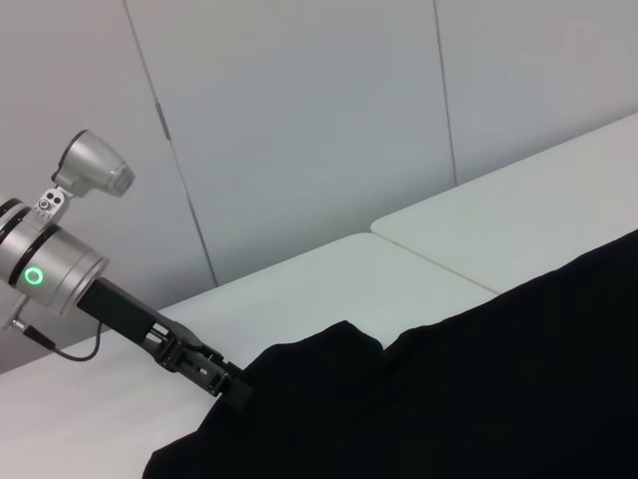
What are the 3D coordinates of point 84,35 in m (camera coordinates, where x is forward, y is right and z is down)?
(0.662, -0.261, -0.223)

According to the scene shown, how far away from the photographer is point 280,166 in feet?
2.618

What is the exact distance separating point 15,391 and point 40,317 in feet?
0.418

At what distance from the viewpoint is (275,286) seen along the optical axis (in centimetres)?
71.0

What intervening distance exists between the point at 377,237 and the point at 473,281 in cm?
18.4

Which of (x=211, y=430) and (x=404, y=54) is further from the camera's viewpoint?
(x=404, y=54)

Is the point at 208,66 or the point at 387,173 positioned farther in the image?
the point at 387,173

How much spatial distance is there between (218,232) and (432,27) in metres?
0.399

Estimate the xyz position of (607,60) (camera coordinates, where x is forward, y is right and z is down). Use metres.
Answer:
(0.958, 0.444, -0.284)

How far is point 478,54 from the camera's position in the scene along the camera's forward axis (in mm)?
866

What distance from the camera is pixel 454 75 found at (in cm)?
86.1

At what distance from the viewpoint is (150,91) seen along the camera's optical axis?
27.81 inches

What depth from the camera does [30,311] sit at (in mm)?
731

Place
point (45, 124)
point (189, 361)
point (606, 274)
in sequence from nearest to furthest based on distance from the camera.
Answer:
point (189, 361) < point (606, 274) < point (45, 124)

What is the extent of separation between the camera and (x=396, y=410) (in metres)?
0.461

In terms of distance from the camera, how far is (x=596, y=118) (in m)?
0.989

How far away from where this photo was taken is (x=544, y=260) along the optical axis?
629 mm

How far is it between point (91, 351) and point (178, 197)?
211mm

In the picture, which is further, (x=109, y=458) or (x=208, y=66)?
(x=208, y=66)

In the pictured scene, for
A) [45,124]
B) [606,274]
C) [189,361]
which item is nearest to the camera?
[189,361]

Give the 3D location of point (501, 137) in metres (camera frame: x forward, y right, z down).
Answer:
(0.929, 0.271, -0.159)

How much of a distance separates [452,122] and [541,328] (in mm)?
444

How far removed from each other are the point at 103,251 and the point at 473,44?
0.572 m
